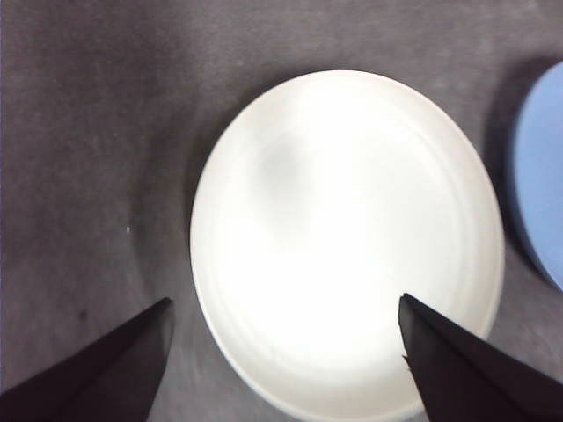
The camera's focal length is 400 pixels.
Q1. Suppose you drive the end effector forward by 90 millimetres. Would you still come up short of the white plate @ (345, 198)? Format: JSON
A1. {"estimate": true}

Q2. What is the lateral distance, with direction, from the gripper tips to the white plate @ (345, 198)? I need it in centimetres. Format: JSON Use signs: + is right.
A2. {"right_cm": 3.6}

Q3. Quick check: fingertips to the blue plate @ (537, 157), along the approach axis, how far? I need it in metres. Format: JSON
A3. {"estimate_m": 0.199}

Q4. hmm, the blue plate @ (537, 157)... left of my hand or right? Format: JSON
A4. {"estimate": "right"}

